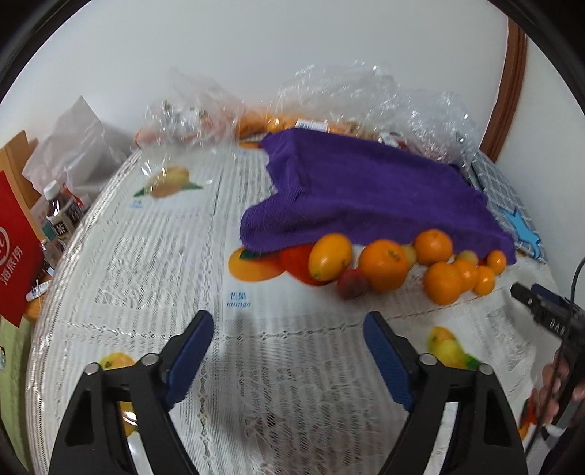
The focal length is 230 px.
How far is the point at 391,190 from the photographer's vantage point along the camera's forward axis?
286 mm

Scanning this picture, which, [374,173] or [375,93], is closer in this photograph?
[374,173]

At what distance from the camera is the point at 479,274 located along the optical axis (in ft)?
0.57

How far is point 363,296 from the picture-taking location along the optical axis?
17.0cm

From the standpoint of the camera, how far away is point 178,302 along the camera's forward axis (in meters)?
0.15

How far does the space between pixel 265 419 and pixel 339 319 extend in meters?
0.09

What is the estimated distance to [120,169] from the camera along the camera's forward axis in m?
0.26

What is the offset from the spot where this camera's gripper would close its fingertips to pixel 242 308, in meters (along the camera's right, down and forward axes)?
(-0.033, 0.004, 0.021)

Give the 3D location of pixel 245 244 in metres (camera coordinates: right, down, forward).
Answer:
(-0.036, -0.006, 0.181)

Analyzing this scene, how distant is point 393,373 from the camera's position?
0.07m

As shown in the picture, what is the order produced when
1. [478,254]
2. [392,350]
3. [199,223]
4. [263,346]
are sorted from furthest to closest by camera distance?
[478,254] > [199,223] > [263,346] > [392,350]

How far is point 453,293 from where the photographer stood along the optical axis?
0.511 feet

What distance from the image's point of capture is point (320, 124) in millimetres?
357

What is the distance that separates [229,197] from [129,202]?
125mm

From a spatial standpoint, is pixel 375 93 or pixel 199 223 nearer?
pixel 199 223

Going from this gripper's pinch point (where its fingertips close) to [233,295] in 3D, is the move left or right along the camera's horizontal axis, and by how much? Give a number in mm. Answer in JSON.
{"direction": "left", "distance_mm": 41}

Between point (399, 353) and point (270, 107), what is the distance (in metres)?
0.43

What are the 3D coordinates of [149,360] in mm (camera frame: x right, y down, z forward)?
(-52, 40, 65)

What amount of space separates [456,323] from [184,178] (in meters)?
0.34

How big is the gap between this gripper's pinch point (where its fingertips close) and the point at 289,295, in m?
0.03

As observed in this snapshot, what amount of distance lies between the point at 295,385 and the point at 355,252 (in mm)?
129

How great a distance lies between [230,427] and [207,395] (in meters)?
0.02

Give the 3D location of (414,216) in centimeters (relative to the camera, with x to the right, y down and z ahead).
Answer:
(12.1, -3.5, 19.4)

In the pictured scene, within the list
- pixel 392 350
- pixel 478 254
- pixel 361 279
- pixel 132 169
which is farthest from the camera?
pixel 132 169

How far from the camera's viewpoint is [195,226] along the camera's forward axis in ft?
0.65

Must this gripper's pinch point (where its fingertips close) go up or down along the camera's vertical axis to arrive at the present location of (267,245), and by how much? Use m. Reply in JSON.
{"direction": "up", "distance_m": 0.040}

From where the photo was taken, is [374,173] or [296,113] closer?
[374,173]
